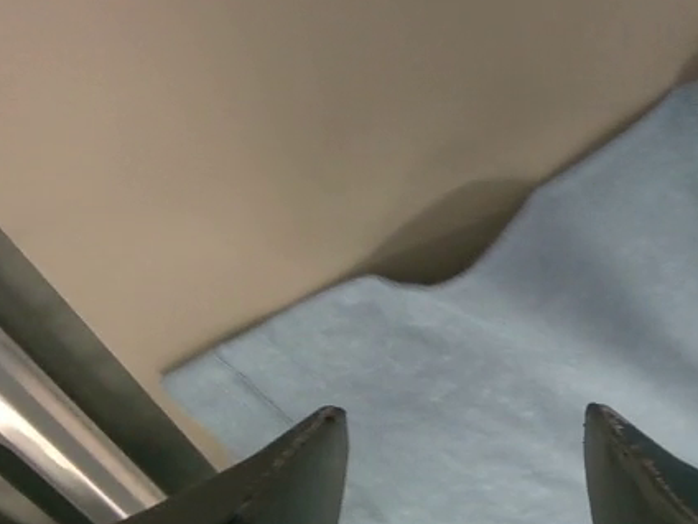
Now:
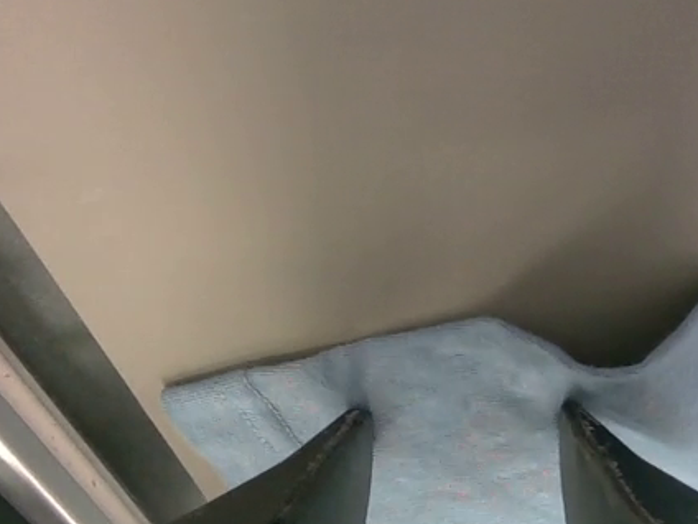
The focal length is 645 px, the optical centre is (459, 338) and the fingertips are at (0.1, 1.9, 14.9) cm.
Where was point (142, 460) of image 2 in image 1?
[150, 438]
